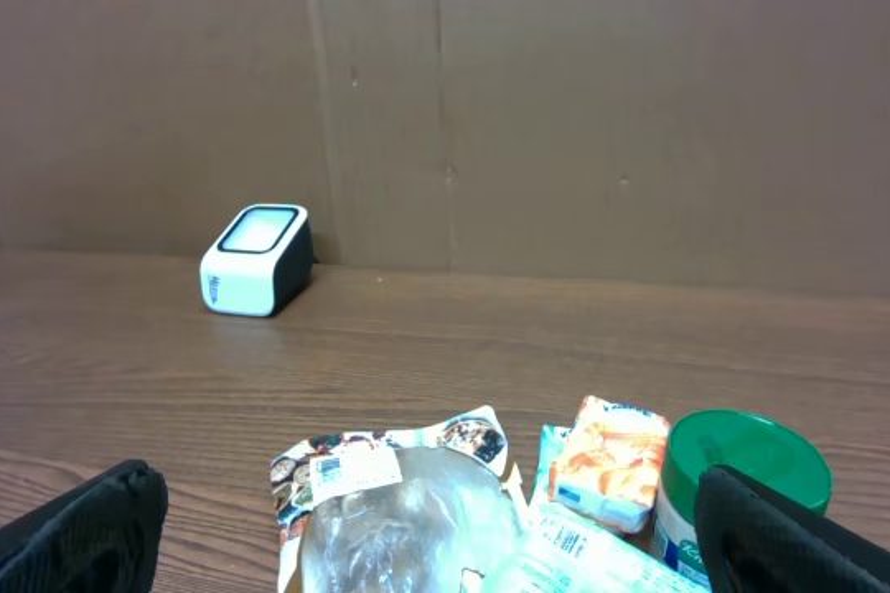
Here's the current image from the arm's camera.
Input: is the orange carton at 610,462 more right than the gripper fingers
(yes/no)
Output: Yes
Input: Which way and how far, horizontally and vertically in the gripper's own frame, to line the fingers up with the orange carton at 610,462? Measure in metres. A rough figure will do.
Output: 0.09 metres right, then 0.13 metres down
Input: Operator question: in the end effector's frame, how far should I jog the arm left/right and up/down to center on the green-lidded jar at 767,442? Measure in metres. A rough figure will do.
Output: 0.15 metres right, then 0.09 metres down
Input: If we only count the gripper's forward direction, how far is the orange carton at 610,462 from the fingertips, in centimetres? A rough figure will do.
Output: 15 centimetres
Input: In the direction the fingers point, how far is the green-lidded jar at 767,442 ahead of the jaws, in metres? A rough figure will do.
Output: 0.12 metres
